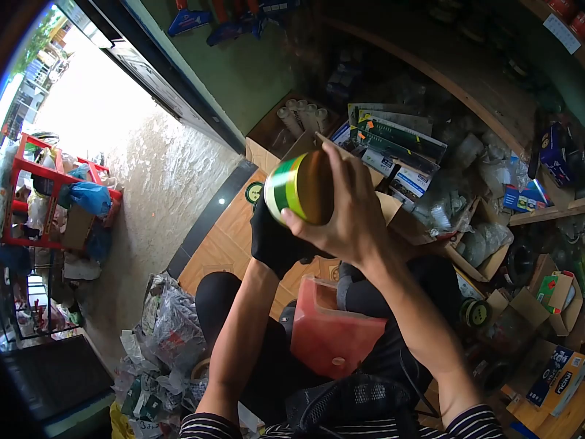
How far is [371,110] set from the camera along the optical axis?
2.008 ft

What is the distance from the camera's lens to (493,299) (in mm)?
591

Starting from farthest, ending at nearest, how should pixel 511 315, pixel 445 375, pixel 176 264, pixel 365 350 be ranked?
pixel 176 264 > pixel 511 315 > pixel 365 350 > pixel 445 375

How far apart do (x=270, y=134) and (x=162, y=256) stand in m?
0.88

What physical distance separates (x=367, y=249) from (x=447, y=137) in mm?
696

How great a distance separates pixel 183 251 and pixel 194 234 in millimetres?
103

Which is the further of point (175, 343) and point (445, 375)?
point (175, 343)

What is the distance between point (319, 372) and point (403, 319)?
34.6 centimetres

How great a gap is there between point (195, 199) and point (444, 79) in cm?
118.8

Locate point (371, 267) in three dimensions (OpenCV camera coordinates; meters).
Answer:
(0.099, 0.061, 0.268)

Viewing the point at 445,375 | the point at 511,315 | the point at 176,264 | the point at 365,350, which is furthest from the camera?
the point at 176,264

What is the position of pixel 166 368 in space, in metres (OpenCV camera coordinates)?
(-0.701, 0.768, 0.857)

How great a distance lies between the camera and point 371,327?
477 millimetres

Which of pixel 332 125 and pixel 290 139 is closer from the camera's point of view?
pixel 332 125

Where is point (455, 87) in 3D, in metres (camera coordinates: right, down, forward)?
(0.400, -0.347, 0.384)

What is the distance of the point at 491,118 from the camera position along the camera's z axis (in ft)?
1.18

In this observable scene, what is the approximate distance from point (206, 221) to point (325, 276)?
62.3cm

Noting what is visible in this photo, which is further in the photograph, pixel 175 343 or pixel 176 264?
pixel 176 264

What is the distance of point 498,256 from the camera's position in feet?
2.05

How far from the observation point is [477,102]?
36.5cm

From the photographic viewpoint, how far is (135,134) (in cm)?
131.4

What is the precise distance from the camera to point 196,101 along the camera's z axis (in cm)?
62.3

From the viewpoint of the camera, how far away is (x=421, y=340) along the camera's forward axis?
0.25m
